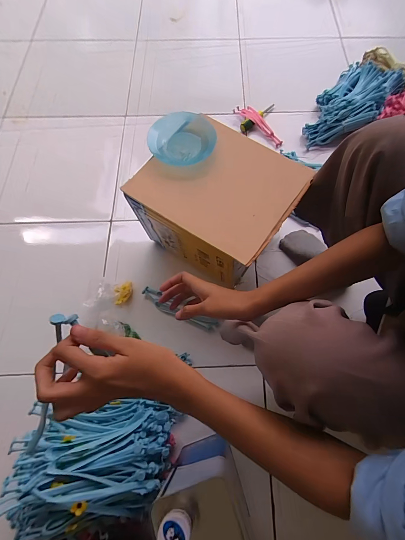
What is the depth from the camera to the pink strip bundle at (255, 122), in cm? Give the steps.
Edge pixels: (234, 108), (281, 146)
Actual size across the line of sight ≈ 19.5 cm
Size in the image = √((281 - 234)² + (146 - 108)²) = 60 px
Focal length ≈ 270 px
Distance = focal length × actual size / size in the image = 270 × 19.5 / 60 = 87.8 cm
